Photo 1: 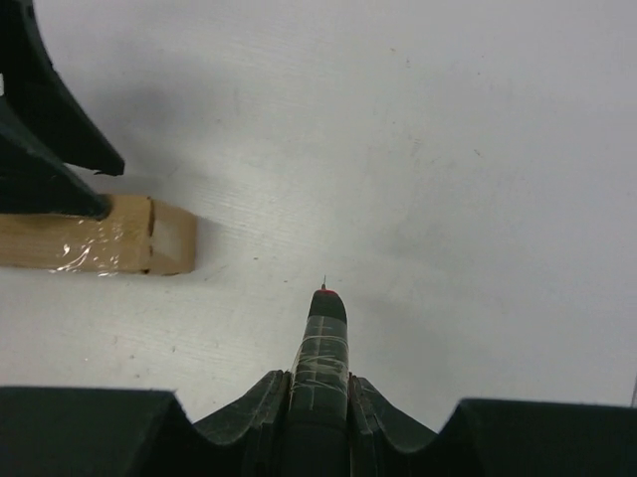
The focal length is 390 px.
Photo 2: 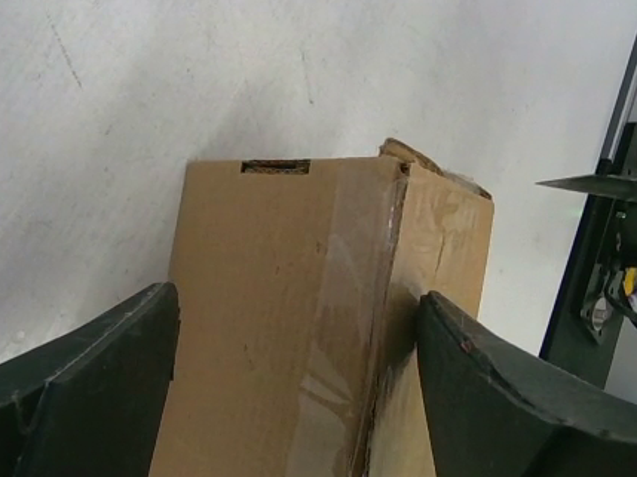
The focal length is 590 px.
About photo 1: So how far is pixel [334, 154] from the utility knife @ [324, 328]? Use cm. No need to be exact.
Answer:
Approx. 23 cm
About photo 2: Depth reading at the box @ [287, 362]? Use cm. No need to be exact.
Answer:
Approx. 16 cm
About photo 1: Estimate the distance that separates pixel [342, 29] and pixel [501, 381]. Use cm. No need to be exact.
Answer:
Approx. 34 cm
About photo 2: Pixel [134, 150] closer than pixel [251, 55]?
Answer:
Yes
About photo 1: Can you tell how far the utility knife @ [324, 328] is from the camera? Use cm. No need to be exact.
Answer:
Approx. 13 cm
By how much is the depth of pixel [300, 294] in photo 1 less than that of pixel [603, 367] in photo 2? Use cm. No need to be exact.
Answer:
19 cm
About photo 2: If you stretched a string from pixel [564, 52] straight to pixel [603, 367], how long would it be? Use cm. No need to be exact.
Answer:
Approx. 29 cm
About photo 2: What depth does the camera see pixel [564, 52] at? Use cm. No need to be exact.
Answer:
Approx. 41 cm
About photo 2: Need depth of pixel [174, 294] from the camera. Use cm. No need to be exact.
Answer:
Approx. 15 cm
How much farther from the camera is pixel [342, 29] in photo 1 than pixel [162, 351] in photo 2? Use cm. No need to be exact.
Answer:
20 cm
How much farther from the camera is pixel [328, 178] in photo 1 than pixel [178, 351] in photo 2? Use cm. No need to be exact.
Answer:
16 cm
